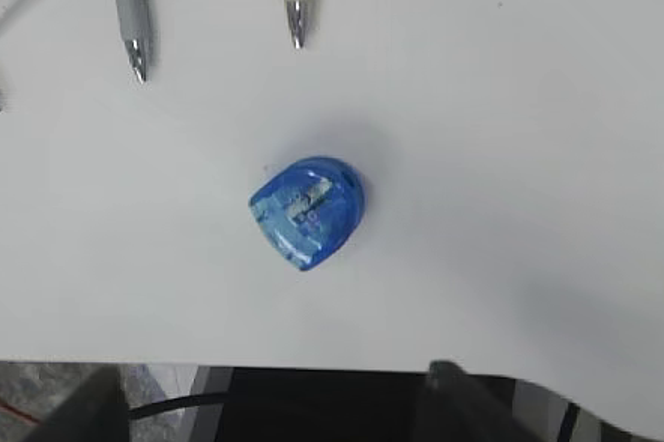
1. Could a parallel gripper set to 30 millimetres close around the blue pencil sharpener?
[1] No
[2] Yes
[1] No
2. I'd like the distance from the camera to the blue pencil sharpener.
[1] 403 millimetres
[2] 271 millimetres
[2] 271 millimetres
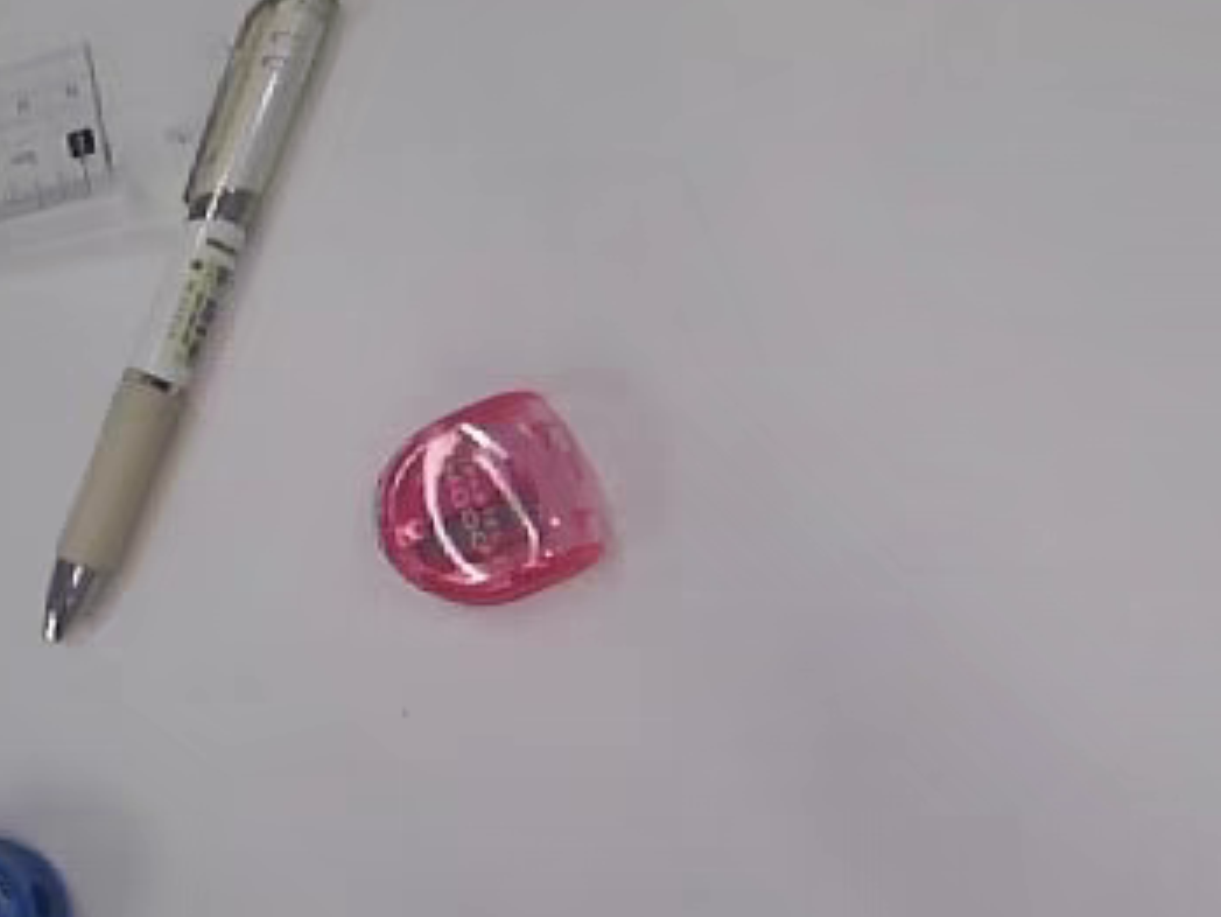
3. Could a parallel gripper set to 87 millimetres close around the pink pencil sharpener?
[1] No
[2] Yes
[2] Yes
4. I'd like the distance from the camera to the pink pencil sharpener.
[1] 45 millimetres
[2] 325 millimetres
[3] 168 millimetres
[4] 87 millimetres
[2] 325 millimetres
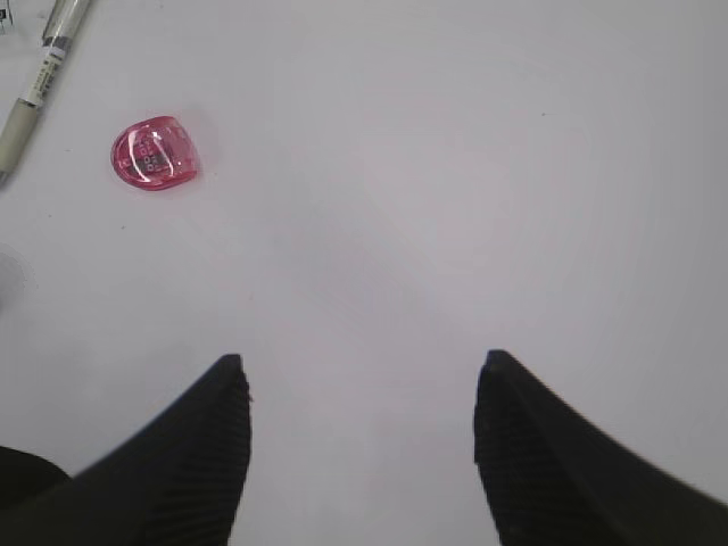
5. I'd like the distance from the camera to the grey pen seen at 24,113.
[1] 139 millimetres
[2] 300 millimetres
[2] 300 millimetres
